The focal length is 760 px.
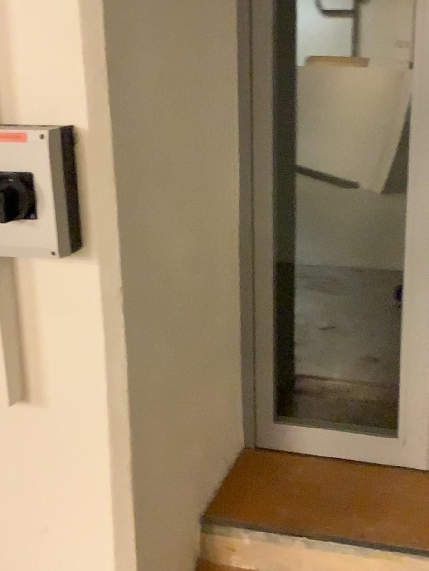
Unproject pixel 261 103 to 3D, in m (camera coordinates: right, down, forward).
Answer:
(0.14, -0.54, 2.20)

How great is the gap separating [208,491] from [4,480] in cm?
66

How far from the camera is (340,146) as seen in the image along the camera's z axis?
4198mm

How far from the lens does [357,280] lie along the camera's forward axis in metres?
4.06

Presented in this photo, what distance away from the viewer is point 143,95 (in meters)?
1.57

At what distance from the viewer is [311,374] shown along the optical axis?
303 cm

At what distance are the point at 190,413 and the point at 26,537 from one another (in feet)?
1.59

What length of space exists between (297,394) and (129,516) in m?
1.27

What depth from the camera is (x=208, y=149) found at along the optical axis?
198cm

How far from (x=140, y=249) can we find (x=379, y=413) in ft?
4.55

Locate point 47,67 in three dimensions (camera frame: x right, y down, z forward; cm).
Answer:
(-31, -40, 140)

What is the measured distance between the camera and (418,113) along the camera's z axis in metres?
1.97

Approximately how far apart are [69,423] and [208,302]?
0.58 m

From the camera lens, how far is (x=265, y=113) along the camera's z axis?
222cm

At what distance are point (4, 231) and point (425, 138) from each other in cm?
114

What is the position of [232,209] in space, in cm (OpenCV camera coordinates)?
(5, -22, 221)

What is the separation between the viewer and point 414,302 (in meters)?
2.16

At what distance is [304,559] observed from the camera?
2.03m
